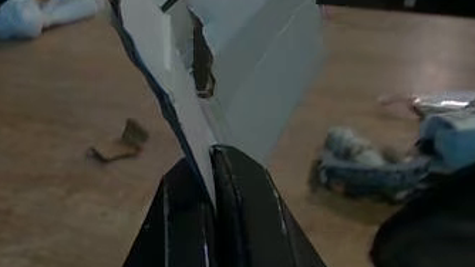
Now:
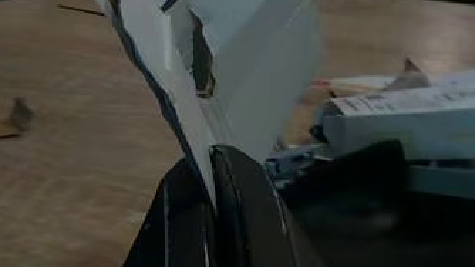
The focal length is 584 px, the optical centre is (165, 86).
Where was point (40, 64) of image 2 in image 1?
[125, 87]
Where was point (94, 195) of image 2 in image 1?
hidden
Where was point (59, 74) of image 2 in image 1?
[148, 96]
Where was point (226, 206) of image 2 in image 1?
on the gripper
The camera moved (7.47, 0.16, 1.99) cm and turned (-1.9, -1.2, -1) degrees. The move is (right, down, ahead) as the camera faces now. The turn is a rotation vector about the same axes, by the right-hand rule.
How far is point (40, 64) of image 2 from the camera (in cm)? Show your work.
Match in image 1: (125, 87)
Lens distortion: small
Without the rotation = (125, 87) rotated by (1.9, 1.2, 1) degrees = (137, 67)
Shift in x = 137 − 40 = 97 px
Pixels from centre = 137 − 165 = -28 px
Depth = (focal length × move right − pixels from centre × move ahead) ÷ shift = (584 × 7.47 − (-28) × 1.99) ÷ 97 = (4362.48 − (-55.72)) ÷ 97 = 4418.2 ÷ 97 = 45.5 cm
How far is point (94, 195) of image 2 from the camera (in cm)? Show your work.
Match in image 1: hidden, so can't triangulate
Depth by eye ≈ 29.3 cm
